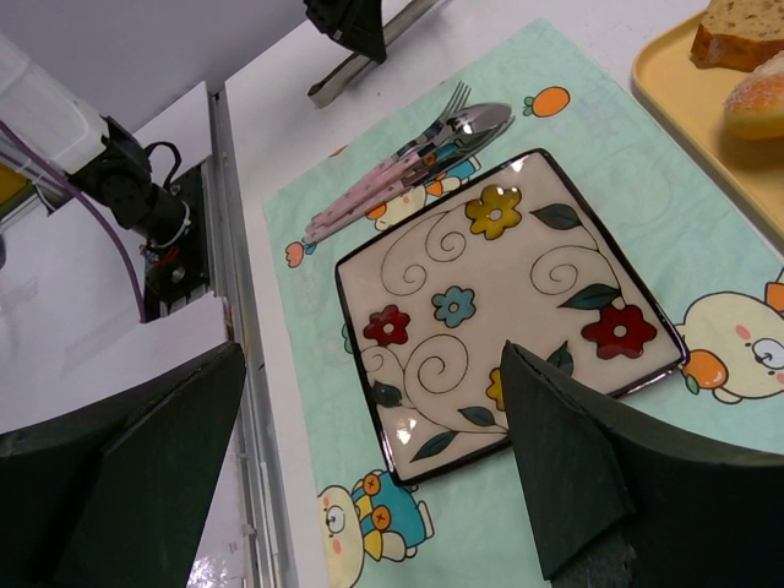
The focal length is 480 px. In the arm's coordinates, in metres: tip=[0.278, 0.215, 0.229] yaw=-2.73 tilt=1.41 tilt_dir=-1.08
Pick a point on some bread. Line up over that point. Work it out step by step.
Bread: pixel (741, 31)
Where the gripper would land: (519, 466)
Offset right in the picture ≈ 0.201 m
Offset up in the picture ≈ 0.280 m
Picture right, in the arm's axes = (cos(yaw), sin(yaw)) = (cos(-2.73), sin(-2.73)) = (-0.916, -0.400)
Picture up, in the arm's axes = (-sin(yaw), cos(yaw)) = (0.400, -0.916)
Move = offset right · picture right + offset up · picture up = 0.201 · (-0.916, -0.400) + 0.280 · (0.400, -0.916) = (-0.072, -0.337) m
Goal = tip + move = (0.278, 0.215) + (-0.072, -0.337) = (0.206, -0.122) m
Length of the move = √((-0.072)² + (-0.337)²) = 0.345 m
Already lined up (within 0.02 m)? 0.345 ≥ 0.02, so no
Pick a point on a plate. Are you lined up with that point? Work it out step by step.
Plate: pixel (507, 257)
Where the gripper would land: (519, 466)
Offset right in the picture ≈ 0.011 m, ignoring height (the point only appears left of the landing spot because of the viewpoint)
Offset up in the picture ≈ 0.155 m
Picture right, in the arm's axes = (cos(yaw), sin(yaw)) = (cos(-2.73), sin(-2.73)) = (-0.916, -0.400)
Picture up, in the arm's axes = (-sin(yaw), cos(yaw)) = (0.400, -0.916)
Move = offset right · picture right + offset up · picture up = 0.011 · (-0.916, -0.400) + 0.155 · (0.400, -0.916) = (0.052, -0.146) m
Goal = tip + move = (0.278, 0.215) + (0.052, -0.146) = (0.330, 0.069) m
Length of the move = √(0.052² + (-0.146)²) = 0.155 m
Lined up (within 0.02 m)? 0.155 ≥ 0.02, so no
